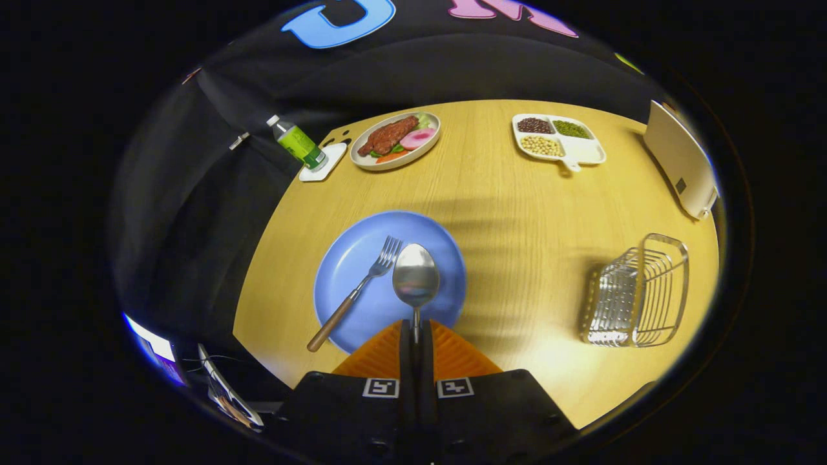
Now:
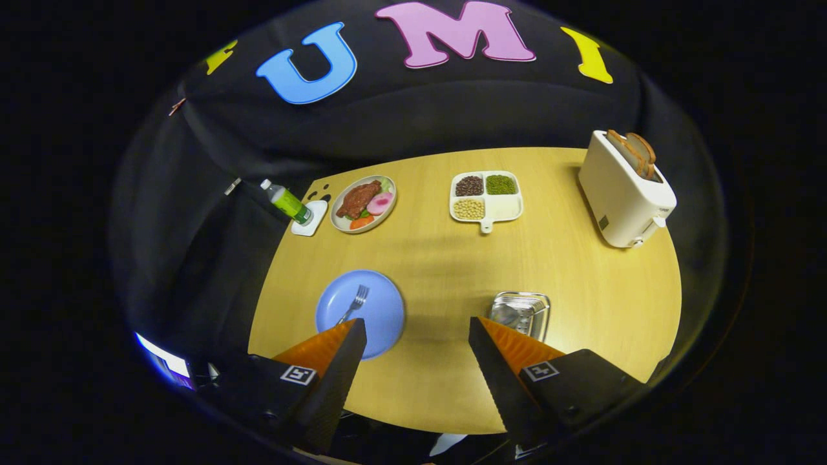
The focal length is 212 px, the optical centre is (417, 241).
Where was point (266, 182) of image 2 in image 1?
[274, 118]
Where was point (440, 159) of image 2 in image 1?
[490, 104]
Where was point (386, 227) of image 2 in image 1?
[428, 162]
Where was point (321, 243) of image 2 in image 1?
[335, 187]
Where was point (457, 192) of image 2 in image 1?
[522, 130]
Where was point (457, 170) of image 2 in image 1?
[515, 112]
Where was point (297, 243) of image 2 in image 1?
[305, 191]
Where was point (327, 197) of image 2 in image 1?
[347, 141]
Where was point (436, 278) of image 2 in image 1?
[510, 226]
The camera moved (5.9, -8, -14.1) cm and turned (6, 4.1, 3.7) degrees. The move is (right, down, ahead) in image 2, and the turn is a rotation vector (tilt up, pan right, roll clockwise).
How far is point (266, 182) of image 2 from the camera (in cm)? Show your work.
Same point in image 1: (274, 118)
Lens distortion: too large to triangulate
Estimated depth: about 47.0 cm
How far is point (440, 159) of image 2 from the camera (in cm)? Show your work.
Same point in image 1: (490, 104)
Lens distortion: too large to triangulate
Estimated depth: about 59.2 cm
